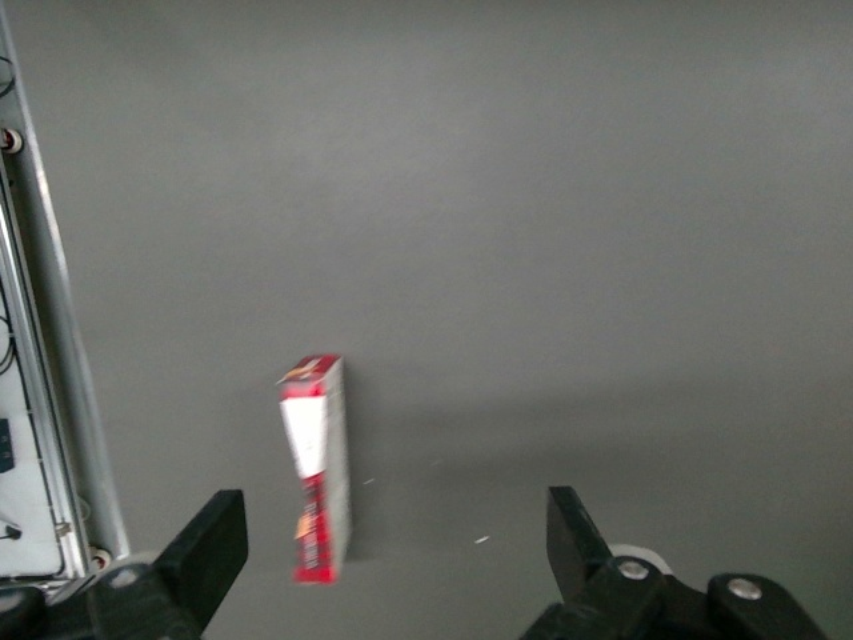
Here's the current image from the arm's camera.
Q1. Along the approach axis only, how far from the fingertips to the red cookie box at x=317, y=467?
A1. 31.3 cm

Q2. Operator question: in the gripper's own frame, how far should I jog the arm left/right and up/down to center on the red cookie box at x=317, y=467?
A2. left 9.4 cm, then down 13.5 cm

